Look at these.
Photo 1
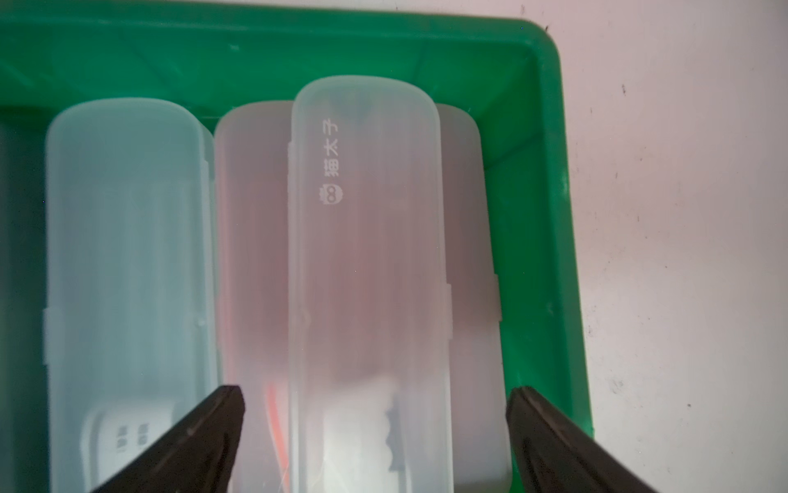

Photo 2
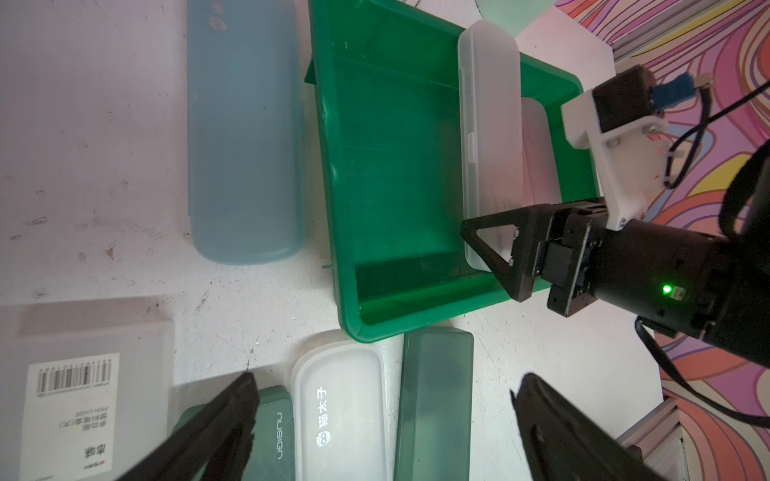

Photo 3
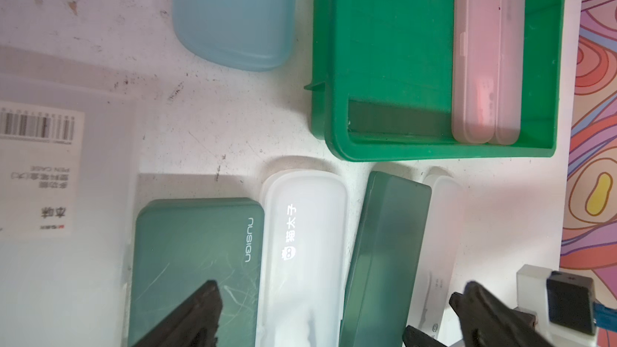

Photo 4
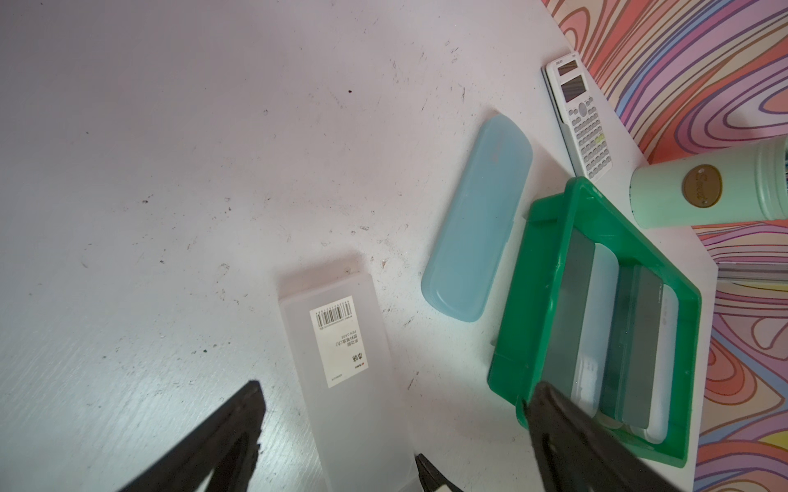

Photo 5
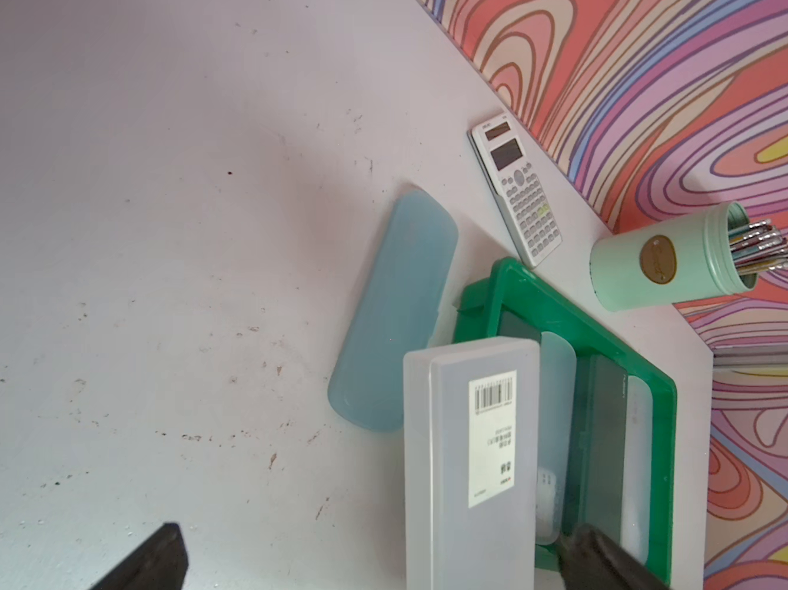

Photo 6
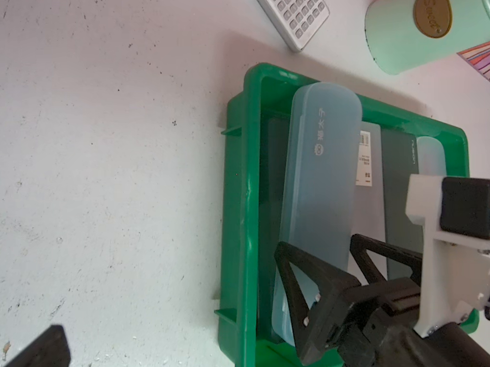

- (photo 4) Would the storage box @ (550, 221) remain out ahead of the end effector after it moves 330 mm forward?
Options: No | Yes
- No
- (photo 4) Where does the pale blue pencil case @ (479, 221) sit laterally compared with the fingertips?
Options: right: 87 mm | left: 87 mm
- right: 87 mm
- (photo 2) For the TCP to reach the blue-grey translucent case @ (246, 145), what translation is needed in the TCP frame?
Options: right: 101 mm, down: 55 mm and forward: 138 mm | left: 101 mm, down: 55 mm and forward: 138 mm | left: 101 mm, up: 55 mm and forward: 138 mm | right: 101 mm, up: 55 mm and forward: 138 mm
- left: 101 mm, up: 55 mm and forward: 138 mm
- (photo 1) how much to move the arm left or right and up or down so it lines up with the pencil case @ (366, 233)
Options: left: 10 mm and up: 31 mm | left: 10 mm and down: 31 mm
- left: 10 mm and up: 31 mm
